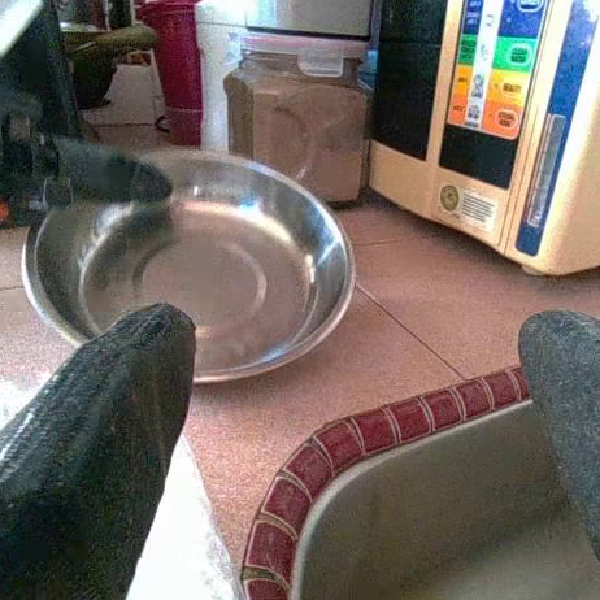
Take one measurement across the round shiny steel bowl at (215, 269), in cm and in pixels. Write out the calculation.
Physical size ≈ 15.6 cm
Endpoints: (46, 217), (345, 309)
Size in pixels = √((345 - 46)² + (309 - 217)²) = 313 px
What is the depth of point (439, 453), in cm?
25.9
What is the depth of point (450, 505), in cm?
28.4
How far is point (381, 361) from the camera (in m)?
0.288
